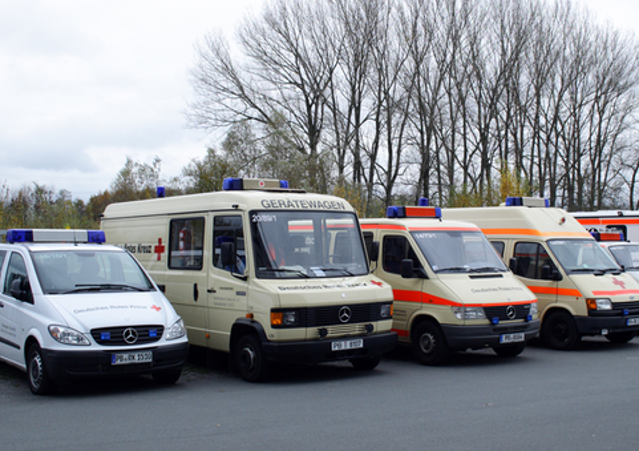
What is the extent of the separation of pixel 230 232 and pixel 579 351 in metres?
7.27

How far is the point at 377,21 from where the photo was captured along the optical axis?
38843mm

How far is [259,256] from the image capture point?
10174 millimetres

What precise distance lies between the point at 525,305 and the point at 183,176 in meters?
26.0

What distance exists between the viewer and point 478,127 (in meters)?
43.3

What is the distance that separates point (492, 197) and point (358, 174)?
27.4ft

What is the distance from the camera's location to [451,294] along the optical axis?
11451mm

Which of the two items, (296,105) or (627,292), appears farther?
(296,105)

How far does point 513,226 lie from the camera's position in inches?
571

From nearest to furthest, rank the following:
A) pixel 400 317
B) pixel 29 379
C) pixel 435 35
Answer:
pixel 29 379 → pixel 400 317 → pixel 435 35

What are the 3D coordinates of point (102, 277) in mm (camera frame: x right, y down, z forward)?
(-2987, 717, 9931)

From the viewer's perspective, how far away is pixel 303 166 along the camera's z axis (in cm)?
3498

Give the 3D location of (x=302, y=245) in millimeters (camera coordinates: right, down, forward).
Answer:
(-254, 296, 10530)

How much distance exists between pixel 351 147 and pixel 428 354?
30560 millimetres

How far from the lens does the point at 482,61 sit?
41.3m

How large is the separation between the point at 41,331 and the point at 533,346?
9.41 metres

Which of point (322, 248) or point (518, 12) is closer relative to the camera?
point (322, 248)

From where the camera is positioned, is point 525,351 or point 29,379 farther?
point 525,351

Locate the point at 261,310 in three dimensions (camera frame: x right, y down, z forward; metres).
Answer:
(-0.81, 1.18, 9.83)

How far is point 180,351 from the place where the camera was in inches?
366

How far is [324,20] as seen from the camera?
1555 inches

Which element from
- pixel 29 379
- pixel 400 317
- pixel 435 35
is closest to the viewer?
pixel 29 379

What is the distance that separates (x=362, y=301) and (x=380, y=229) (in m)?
2.95
